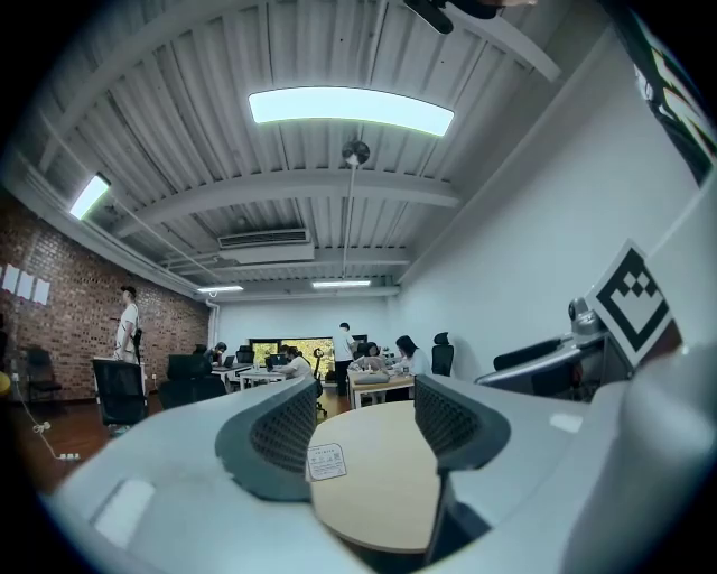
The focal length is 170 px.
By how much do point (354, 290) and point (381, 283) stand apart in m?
0.825

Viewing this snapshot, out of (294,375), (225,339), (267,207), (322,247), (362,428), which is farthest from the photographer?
(225,339)

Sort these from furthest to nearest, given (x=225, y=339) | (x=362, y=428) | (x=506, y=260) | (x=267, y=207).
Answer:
(x=225, y=339) → (x=267, y=207) → (x=506, y=260) → (x=362, y=428)

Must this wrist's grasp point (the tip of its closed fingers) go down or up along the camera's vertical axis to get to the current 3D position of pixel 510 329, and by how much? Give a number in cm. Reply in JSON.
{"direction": "down", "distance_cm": 28.8}

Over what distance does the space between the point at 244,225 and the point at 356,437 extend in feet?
9.509

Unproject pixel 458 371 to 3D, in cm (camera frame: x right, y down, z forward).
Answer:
(130.8, 108.1, 204.2)

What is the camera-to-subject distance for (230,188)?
1.341 m

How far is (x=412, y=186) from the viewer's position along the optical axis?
160.6 cm

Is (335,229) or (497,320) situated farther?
(335,229)

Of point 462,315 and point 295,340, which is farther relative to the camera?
point 295,340

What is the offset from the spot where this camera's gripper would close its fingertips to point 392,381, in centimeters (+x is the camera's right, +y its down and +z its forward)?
(28.3, 83.9, 147.5)

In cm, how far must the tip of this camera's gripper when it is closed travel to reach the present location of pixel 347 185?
177.9

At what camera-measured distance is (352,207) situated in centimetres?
217.5

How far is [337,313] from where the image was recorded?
4.514 metres

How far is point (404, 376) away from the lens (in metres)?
1.701

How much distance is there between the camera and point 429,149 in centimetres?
135.0

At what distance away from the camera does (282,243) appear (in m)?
2.303

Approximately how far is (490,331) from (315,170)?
8.240 feet

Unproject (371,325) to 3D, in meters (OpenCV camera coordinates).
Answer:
(0.210, 0.890, 4.582)

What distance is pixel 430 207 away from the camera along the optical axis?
2219mm

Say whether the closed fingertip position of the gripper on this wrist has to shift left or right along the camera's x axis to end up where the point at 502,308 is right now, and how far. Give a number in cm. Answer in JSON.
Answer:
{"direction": "right", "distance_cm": 136.7}

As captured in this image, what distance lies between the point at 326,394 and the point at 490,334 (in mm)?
3450

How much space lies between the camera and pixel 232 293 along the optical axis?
12.479ft

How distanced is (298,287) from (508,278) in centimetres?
420.5

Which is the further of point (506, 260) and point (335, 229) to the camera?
point (335, 229)

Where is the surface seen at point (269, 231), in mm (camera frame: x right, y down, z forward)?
(-1322, -867, 2127)

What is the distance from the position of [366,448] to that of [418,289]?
2984 mm
